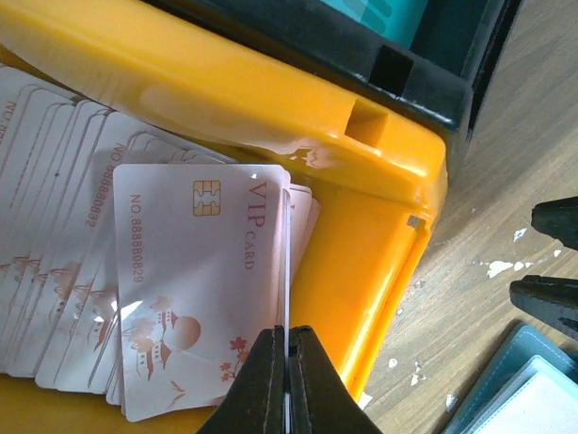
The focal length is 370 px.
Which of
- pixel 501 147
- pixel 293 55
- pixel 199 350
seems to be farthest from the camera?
pixel 501 147

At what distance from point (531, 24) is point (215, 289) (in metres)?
0.173

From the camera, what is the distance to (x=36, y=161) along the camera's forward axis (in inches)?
4.09

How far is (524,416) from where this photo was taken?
0.174 metres

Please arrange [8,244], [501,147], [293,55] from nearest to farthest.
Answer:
[293,55] < [8,244] < [501,147]

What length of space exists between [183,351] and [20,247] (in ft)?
0.197

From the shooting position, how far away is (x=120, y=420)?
0.398 ft

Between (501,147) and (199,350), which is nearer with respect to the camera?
(199,350)

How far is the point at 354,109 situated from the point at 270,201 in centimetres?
6.1

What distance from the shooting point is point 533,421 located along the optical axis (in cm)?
17.6

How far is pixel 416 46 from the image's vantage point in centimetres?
12.6

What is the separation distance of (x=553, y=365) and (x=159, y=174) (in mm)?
205

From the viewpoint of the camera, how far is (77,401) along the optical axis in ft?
0.390

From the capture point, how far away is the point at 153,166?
0.356ft

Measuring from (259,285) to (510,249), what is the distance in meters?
0.126

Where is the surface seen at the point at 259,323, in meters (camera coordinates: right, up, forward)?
(-0.011, -0.038, 0.133)

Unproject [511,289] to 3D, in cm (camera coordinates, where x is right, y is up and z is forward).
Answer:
(7.3, -2.4, 12.0)

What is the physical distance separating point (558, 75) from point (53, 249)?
214mm

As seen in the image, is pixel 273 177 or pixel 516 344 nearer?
pixel 273 177

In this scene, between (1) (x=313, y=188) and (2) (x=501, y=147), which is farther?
(2) (x=501, y=147)

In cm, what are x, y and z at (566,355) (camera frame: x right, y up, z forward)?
(14.4, -7.2, 19.0)

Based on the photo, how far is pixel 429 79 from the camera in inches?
2.57

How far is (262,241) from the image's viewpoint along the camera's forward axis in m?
0.126
